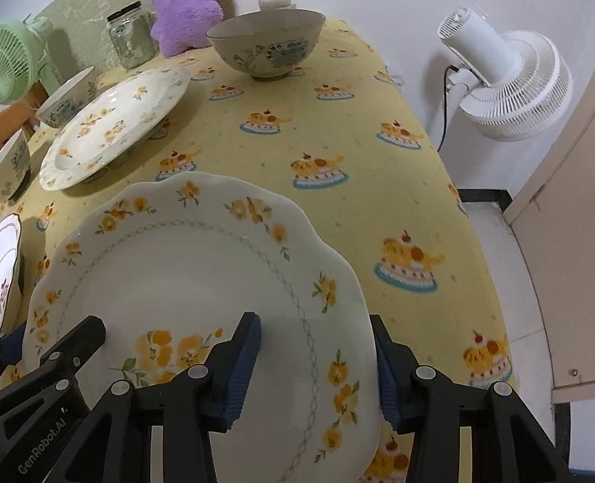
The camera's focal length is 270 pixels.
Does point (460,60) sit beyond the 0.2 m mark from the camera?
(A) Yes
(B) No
A
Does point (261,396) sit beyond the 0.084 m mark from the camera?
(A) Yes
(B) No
A
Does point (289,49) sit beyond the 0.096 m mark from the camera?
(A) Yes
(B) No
A
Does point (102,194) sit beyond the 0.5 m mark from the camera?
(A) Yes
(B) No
B
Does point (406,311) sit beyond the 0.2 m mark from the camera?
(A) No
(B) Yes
A
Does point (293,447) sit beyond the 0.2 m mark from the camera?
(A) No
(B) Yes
A
